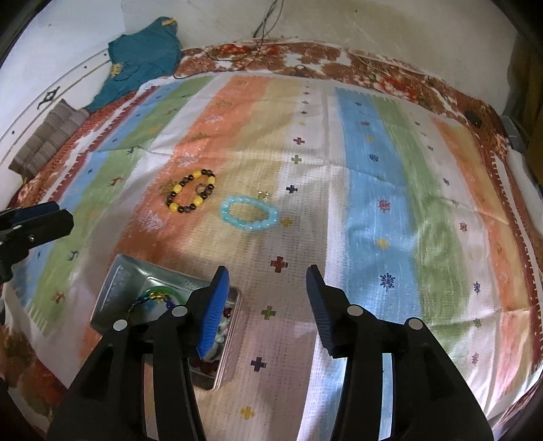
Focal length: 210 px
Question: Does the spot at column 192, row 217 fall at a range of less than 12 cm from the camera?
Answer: No

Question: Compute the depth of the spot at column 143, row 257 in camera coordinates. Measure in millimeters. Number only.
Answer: 239

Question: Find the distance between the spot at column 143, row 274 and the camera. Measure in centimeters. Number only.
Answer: 20.8

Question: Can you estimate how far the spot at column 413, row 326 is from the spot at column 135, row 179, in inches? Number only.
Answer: 16.1

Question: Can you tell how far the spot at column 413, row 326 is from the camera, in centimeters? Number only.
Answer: 6.1

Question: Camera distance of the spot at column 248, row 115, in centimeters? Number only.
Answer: 40.6

